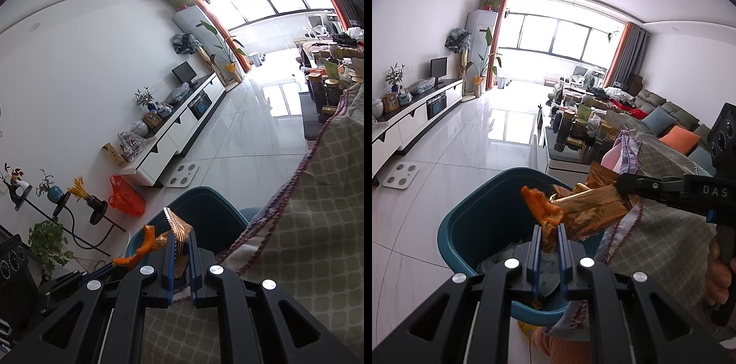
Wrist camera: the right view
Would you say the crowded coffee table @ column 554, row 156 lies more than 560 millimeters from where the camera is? Yep
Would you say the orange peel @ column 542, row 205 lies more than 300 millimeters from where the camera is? Nope
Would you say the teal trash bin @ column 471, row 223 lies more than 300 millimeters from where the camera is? Nope
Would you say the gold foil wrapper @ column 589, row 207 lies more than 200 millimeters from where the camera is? Nope
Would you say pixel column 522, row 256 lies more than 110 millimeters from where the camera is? Nope
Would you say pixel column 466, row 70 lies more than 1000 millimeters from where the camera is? Yep
